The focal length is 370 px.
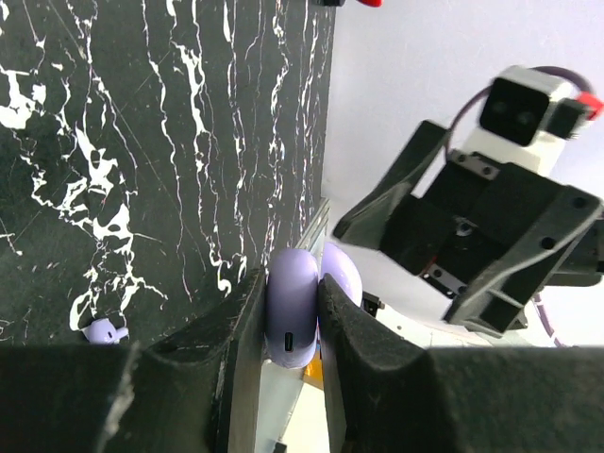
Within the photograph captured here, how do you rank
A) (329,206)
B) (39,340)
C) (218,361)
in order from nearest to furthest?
(218,361) → (39,340) → (329,206)

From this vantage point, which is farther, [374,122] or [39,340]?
[374,122]

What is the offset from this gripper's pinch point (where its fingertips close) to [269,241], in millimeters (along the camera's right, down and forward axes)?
(-32, -3, 343)

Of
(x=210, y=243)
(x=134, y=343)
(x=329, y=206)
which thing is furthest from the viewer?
(x=329, y=206)

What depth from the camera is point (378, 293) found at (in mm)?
856

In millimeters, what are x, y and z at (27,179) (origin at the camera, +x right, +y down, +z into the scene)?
(-116, -21, 159)

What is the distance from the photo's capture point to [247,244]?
419 mm

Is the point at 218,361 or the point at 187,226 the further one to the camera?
the point at 187,226

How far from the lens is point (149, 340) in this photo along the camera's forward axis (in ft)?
0.894

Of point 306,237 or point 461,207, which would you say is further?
point 306,237

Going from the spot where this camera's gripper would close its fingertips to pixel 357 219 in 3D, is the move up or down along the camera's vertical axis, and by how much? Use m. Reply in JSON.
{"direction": "up", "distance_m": 0.025}

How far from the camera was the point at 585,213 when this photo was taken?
203mm

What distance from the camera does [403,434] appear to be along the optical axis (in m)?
0.043

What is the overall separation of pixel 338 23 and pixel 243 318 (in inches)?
23.89

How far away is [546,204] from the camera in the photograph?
22.4cm

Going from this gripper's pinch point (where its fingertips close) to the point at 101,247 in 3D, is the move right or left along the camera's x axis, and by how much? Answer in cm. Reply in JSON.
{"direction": "left", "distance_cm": 10.8}

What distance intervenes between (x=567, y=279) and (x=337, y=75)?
0.472m

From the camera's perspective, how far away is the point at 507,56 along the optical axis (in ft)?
1.798

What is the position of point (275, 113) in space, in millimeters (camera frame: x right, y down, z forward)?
(-22, -129, 413)

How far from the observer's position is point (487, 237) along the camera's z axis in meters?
0.247

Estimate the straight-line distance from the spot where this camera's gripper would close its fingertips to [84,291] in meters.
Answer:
0.127

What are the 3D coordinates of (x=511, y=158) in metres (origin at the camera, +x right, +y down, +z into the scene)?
(0.149, -0.049, 0.252)

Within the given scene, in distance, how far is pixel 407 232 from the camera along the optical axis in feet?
0.884

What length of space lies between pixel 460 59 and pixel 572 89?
0.389 meters

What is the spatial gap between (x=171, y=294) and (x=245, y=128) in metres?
0.167

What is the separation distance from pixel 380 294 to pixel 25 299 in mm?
767

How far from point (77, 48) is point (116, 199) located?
7.9 cm
